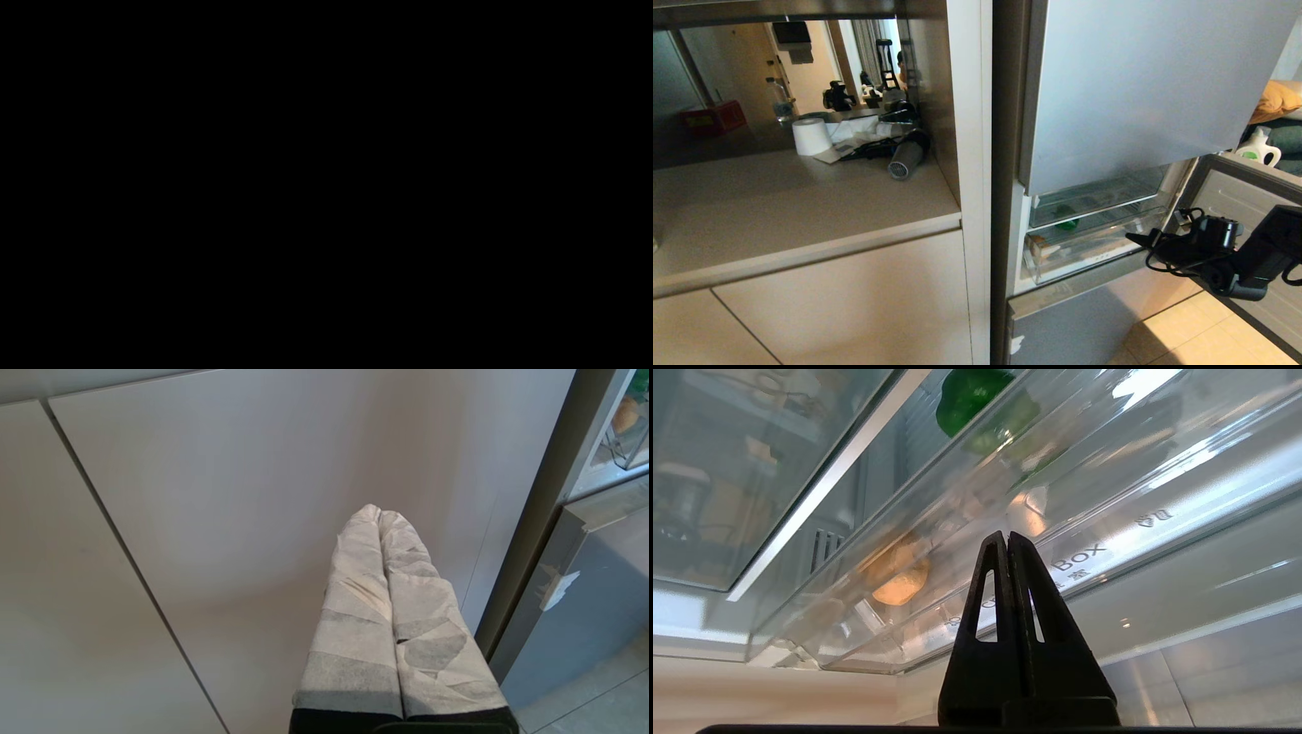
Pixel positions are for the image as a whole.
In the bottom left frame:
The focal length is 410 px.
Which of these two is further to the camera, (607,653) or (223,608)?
(607,653)

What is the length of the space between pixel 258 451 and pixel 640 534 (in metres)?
0.662

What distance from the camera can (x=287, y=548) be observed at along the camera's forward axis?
0.479 metres

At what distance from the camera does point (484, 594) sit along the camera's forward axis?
0.784 m

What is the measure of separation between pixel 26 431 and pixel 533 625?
0.783 meters

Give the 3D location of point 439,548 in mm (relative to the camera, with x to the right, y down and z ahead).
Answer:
(167, -4, 605)

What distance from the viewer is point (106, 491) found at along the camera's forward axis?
1.145ft

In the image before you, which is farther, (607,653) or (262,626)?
(607,653)

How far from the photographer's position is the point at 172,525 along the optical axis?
39.8 centimetres

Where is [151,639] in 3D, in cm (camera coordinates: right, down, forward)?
(-20.1, 10.2, 49.4)

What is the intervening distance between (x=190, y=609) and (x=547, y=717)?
1140 millimetres

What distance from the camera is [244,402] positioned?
34.4cm

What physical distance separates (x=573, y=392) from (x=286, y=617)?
478 mm

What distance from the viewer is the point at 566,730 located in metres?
1.156

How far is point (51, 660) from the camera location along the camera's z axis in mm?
454

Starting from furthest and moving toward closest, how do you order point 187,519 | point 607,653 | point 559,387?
point 607,653 > point 559,387 > point 187,519

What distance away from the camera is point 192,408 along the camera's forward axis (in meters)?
0.332
